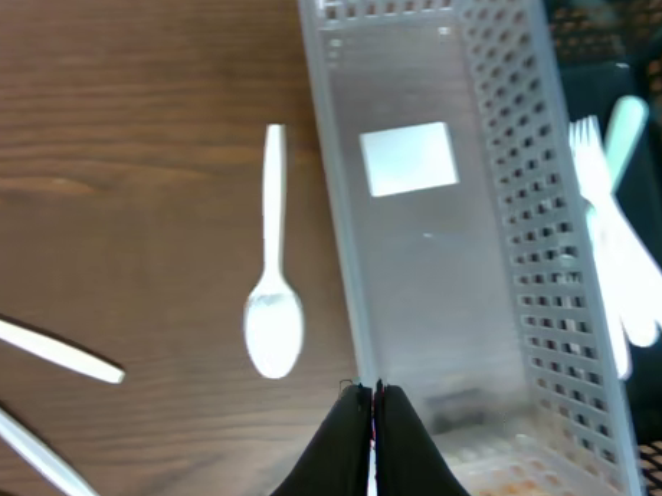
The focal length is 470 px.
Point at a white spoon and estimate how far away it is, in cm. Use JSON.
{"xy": [272, 317], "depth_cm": 30.5}
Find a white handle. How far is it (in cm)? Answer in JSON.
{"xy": [29, 340], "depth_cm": 29.0}
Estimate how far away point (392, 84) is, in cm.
32.9
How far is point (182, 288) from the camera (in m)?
0.304
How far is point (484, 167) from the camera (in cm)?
32.7
